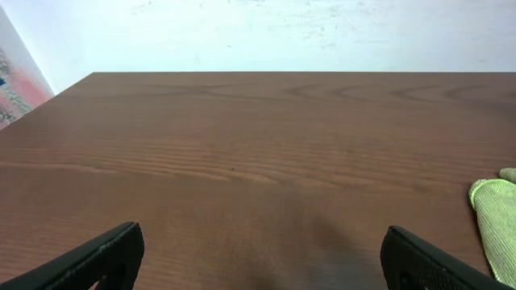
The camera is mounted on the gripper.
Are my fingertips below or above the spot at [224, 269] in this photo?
Above.
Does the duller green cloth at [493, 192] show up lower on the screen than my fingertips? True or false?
False.
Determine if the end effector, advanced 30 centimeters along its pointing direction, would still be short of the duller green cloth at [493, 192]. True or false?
False.
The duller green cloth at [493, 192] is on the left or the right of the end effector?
Right.
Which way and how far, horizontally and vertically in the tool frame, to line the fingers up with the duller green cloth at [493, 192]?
24.8 centimeters to the right, then 9.3 centimeters down.
